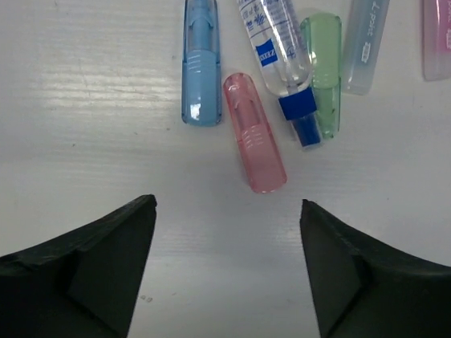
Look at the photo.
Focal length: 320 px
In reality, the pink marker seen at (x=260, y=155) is 1.0 inches wide.
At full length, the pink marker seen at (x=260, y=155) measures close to 3.3 inches.
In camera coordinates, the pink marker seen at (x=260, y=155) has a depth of 8.6 inches.
